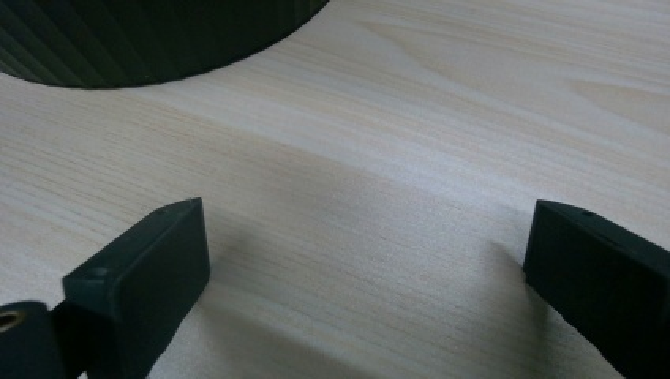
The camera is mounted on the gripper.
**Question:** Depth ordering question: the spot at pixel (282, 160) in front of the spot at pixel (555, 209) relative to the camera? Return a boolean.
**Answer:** false

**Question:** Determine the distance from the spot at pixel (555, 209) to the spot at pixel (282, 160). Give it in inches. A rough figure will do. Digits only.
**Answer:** 3

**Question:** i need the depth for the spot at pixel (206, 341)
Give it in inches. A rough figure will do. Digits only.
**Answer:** 4

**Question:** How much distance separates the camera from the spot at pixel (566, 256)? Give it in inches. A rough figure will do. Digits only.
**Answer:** 3

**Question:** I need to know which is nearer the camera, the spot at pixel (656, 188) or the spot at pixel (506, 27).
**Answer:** spot at pixel (656, 188)

